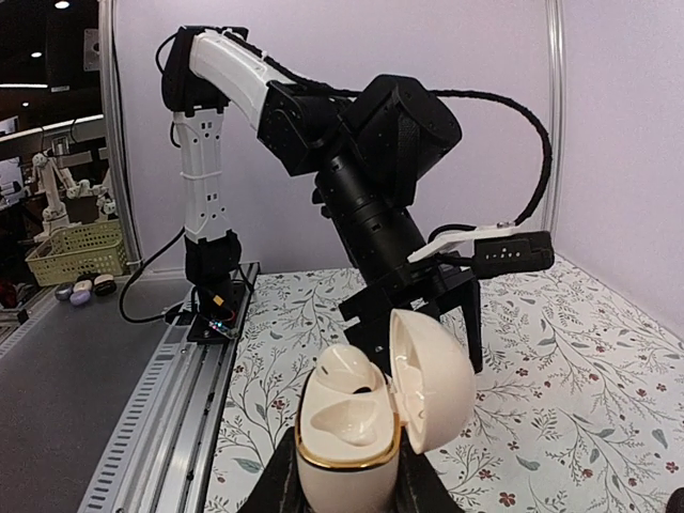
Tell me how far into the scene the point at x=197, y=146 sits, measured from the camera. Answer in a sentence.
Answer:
The camera is 458 mm from the point at x=197, y=146.
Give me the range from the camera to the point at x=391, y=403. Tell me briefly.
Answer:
79 mm.
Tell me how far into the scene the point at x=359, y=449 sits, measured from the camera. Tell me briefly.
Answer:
64 mm or so.
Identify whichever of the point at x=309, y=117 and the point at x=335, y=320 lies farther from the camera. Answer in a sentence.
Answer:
The point at x=335, y=320 is further away.
